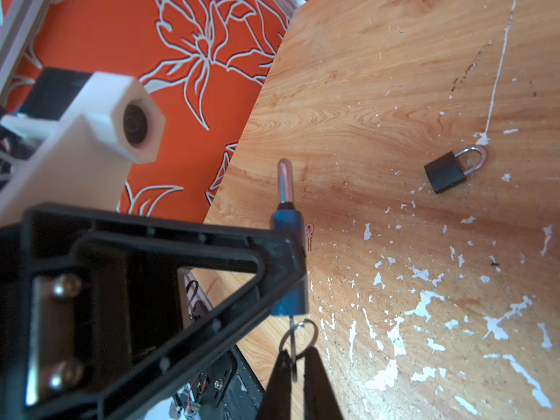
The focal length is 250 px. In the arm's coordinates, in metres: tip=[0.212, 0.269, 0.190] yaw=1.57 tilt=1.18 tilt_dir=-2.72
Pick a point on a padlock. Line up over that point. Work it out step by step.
Padlock: at (445, 174)
Going straight down, the gripper lands at: (296, 361)
Error right in the picture ≈ 0.045 m
Error up in the picture ≈ 0.153 m
Picture right, in the arm's axes = (cos(yaw), sin(yaw)) = (cos(1.57), sin(1.57)) = (0.001, 1.000)
Picture up, in the arm's axes = (-sin(yaw), cos(yaw)) = (-1.000, 0.001)
Move = error right × picture right + error up × picture up = 0.045 × (0.001, 1.000) + 0.153 × (-1.000, 0.001) = (-0.153, 0.045) m
Goal = tip + move = (0.212, 0.269) + (-0.153, 0.045) = (0.059, 0.314) m
Distance to move = √((-0.153)² + 0.045²) = 0.159 m
Already lined up (within 0.02 m)? 0.159 ≥ 0.02, so no
